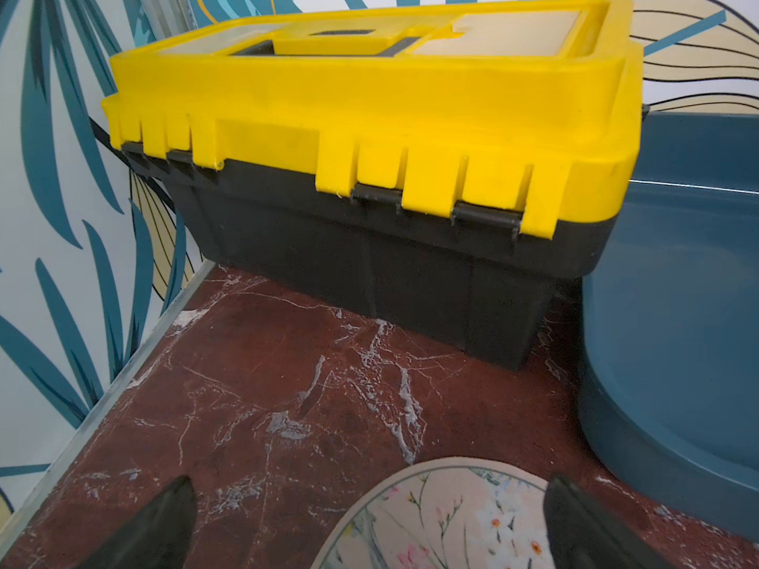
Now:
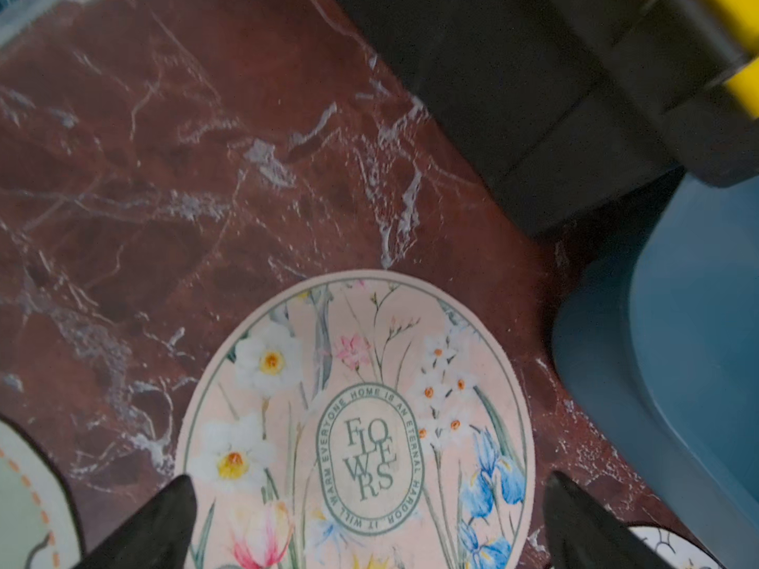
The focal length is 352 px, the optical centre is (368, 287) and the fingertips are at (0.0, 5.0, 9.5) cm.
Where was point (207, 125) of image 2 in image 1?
[234, 422]
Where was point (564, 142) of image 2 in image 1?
[483, 296]
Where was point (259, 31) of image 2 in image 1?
[255, 338]
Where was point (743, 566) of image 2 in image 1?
out of view
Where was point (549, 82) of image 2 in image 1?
[450, 268]
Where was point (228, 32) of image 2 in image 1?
[235, 350]
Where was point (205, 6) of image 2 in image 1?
[217, 343]
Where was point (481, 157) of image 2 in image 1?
[443, 333]
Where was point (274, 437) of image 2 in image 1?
out of view
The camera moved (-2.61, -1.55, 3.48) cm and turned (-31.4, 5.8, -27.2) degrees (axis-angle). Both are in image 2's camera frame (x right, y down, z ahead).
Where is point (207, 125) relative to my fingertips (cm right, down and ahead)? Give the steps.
Match in image 1: (234, 422)
Lens distortion: small, but non-square pixels can throw off triangulation
Estimated depth ≈ 19.5 cm
Right of the camera ≈ -8.9 cm
Down from the camera ≈ -8.5 cm
From the fingertips = (right, down, depth) - fingertips = (-8.9, -8.5, 19.5) - (0.0, 5.0, 9.5) = (-8.9, -13.5, 10.0) cm
Between the fingers? no
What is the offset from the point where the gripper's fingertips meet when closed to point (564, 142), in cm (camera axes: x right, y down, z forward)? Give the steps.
Match in image 1: (483, 296)
Lens distortion: small
Corrected for the turn = (483, 296) rotated by (31.4, -5.8, 27.2) degrees = (485, 147)
Parallax in x = 485 - 564 = -79 px
Pixels from centre = 485 - 368 = 117 px
Depth = (focal length * move right - pixels from centre * move ahead) / parallax = (352 * (-2.61) - 117 * 3.48) / (-79) = (-918.72 - 407.16) / (-79) = -1325.88 / (-79) = 16.8 cm
Right of the camera ≈ 9.4 cm
Down from the camera ≈ -6.5 cm
From the fingertips = (right, down, depth) - fingertips = (9.4, -6.5, 16.8) - (0.0, 5.0, 9.5) = (9.4, -11.5, 7.3) cm
Between the fingers? no
